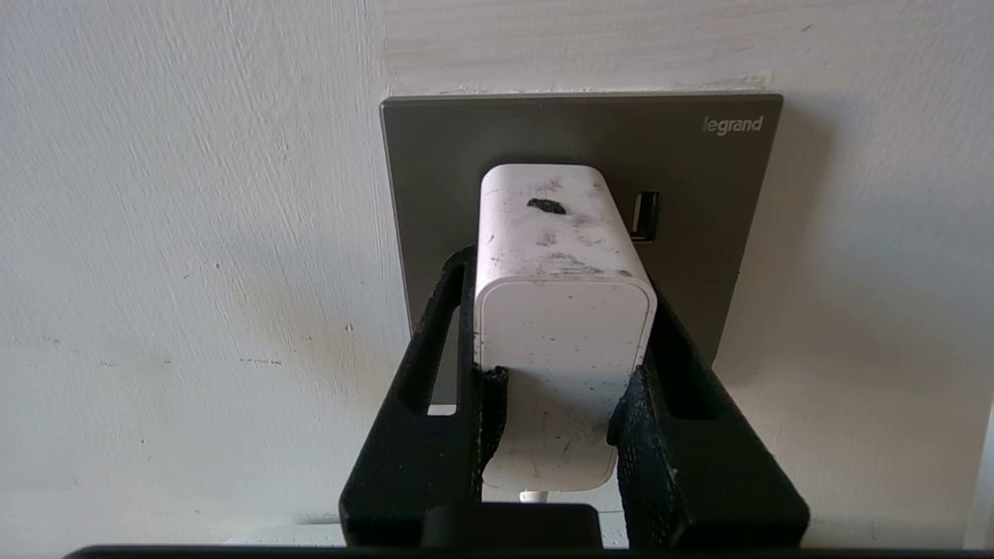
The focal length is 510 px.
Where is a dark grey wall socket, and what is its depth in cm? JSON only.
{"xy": [674, 146], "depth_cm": 12.5}
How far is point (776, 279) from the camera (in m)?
0.151
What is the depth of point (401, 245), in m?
0.138
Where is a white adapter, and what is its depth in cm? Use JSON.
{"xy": [564, 305], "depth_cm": 8.9}
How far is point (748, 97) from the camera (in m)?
0.121
